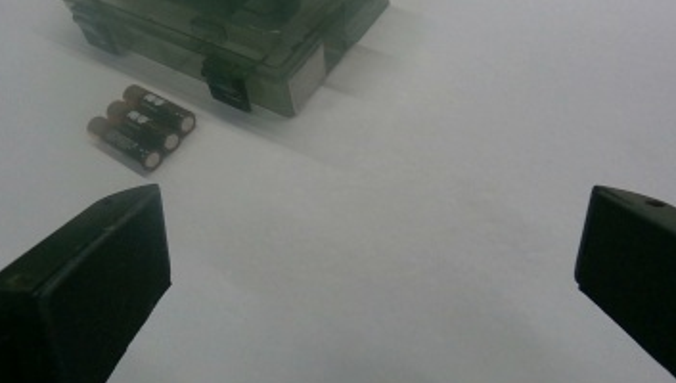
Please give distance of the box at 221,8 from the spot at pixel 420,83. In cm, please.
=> Just about 12.2 cm.
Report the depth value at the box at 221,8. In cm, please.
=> It's 20.7 cm away.
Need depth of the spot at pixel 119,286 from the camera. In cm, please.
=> Its depth is about 7.3 cm.
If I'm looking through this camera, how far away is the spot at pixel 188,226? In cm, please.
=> It's 21.3 cm away.
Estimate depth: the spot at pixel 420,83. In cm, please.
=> Roughly 25.4 cm from the viewpoint.
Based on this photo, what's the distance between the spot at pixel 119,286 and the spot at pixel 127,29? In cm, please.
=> Estimated: 24.0 cm.
